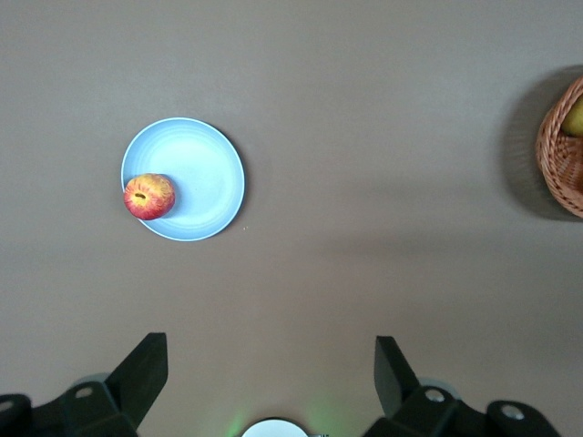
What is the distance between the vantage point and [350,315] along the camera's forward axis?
0.647 metres

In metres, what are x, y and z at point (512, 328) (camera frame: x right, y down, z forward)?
(0.407, 0.198, 0.653)

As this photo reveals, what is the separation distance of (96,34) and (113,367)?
1.921 ft

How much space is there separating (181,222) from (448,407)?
55.5 centimetres

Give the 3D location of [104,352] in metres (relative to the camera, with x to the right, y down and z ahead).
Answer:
(-0.360, 0.247, 0.664)

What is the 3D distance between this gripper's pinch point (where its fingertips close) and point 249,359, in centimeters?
54.5

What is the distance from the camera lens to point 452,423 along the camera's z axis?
0.313 feet

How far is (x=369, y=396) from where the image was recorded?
68.5cm

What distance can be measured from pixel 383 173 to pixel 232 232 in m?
0.276

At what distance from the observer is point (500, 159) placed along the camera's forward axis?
58.5 centimetres

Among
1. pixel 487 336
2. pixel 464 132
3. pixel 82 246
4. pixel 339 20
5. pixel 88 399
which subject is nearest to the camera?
pixel 88 399

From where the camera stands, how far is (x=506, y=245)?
61.8 cm

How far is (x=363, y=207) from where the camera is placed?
0.602m

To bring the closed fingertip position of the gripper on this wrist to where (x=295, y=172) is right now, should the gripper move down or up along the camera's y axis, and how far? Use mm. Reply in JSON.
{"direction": "up", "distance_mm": 145}

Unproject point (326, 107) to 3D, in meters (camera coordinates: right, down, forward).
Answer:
(0.052, -0.184, 0.566)

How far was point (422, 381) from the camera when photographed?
67.7 centimetres

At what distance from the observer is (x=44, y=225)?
608mm

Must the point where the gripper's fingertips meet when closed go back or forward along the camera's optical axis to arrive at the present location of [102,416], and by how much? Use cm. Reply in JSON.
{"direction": "back", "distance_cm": 7.5}

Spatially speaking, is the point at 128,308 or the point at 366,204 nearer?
the point at 366,204

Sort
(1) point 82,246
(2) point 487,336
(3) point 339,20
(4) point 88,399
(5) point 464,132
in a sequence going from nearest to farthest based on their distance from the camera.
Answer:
(4) point 88,399
(3) point 339,20
(5) point 464,132
(1) point 82,246
(2) point 487,336

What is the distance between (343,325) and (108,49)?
60.7 cm

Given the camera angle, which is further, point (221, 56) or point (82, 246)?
point (82, 246)

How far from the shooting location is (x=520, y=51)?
0.548 m

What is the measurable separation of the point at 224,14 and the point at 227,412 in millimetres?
714

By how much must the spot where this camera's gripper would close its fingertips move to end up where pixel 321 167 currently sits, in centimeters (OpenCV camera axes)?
(5.5, -15.3, 42.3)

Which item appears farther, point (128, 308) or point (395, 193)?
point (128, 308)

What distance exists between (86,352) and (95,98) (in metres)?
0.464
